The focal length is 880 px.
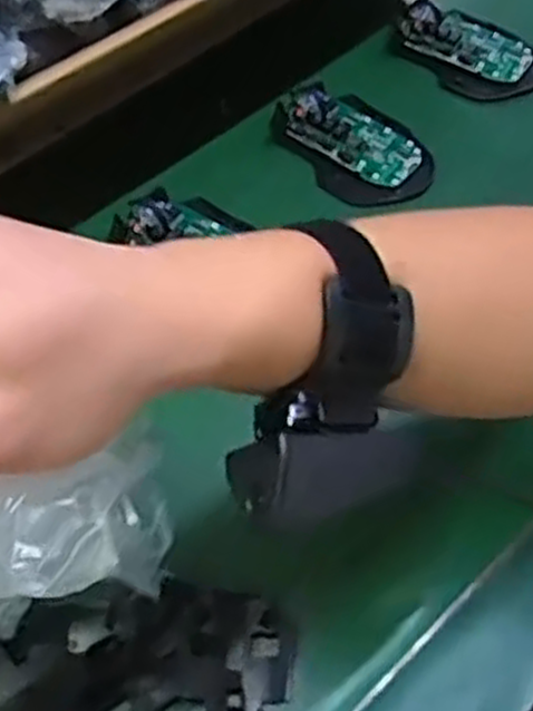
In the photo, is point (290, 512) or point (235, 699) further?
point (235, 699)

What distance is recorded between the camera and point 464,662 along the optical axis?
42.2 centimetres

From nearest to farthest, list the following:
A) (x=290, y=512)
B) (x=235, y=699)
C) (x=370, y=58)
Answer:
1. (x=290, y=512)
2. (x=235, y=699)
3. (x=370, y=58)

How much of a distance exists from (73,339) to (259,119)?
0.375 meters

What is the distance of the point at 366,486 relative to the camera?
0.323 meters

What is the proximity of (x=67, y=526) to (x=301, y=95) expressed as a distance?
1.303 feet

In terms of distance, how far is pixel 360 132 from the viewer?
574 mm

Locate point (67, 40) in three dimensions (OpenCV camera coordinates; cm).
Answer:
(-11.4, -18.1, 49.9)

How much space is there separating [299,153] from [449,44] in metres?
0.144

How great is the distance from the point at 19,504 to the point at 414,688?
238 mm

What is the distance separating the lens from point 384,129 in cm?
57.7

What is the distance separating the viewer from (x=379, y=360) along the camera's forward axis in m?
0.307

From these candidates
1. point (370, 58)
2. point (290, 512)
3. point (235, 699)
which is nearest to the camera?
point (290, 512)

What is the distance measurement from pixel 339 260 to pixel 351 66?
359mm

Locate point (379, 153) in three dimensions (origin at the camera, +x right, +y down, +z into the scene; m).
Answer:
(0.075, -0.134, 0.567)

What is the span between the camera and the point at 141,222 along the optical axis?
536 mm

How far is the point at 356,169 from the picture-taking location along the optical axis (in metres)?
0.563

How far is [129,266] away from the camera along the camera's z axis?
0.873 feet

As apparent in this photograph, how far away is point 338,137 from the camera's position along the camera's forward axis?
57.0 cm

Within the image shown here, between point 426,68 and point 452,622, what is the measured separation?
38.0cm

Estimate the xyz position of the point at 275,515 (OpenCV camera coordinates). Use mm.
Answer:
(4, 53, 302)

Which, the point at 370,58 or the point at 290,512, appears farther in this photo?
the point at 370,58

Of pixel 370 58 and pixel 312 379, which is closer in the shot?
pixel 312 379
